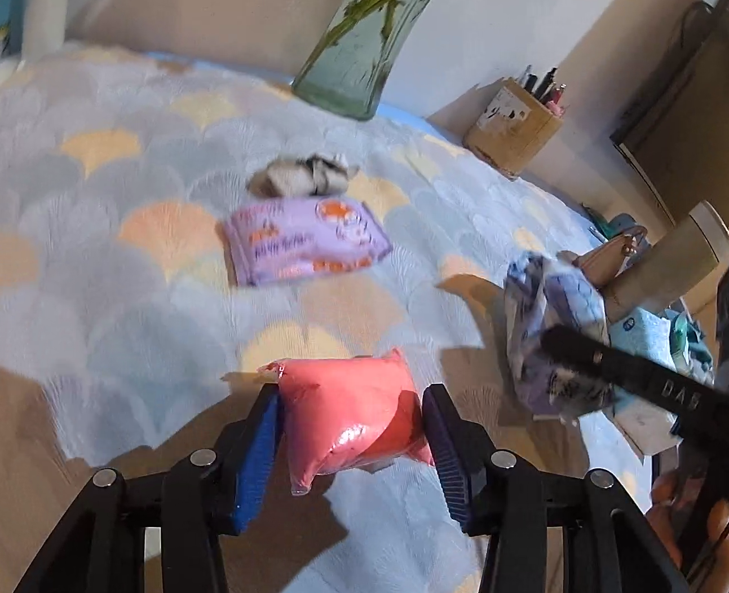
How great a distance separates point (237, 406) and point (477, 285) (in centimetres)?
18.5

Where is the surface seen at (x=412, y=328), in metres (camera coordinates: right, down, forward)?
(0.027, 0.018, 0.190)

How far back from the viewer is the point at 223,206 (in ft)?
0.575

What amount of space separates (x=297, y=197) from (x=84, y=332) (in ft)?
0.435

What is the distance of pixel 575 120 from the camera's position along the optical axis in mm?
454

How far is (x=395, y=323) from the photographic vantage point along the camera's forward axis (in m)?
0.186

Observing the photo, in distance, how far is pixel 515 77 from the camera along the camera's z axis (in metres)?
0.383

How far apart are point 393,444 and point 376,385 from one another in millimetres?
21

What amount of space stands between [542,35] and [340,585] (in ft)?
1.878

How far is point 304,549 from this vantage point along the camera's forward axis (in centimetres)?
10.2

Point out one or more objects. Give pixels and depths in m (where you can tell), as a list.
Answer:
- pen holder (515,127): 0.372 m
- purple pack (301,242): 0.159 m
- glass vase (360,54)
- red pouch (356,411): 0.104 m
- scalloped cloth (73,287): 0.111 m

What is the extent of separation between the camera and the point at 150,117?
0.613 feet

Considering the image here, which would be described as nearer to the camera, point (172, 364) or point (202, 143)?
point (172, 364)

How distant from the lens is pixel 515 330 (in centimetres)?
19.7

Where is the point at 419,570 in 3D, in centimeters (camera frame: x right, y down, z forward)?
(2.5, 11.7, 11.4)

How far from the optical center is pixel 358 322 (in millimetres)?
175

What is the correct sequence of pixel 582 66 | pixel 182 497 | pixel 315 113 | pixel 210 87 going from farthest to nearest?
1. pixel 582 66
2. pixel 315 113
3. pixel 210 87
4. pixel 182 497

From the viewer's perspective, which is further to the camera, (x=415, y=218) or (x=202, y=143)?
(x=415, y=218)
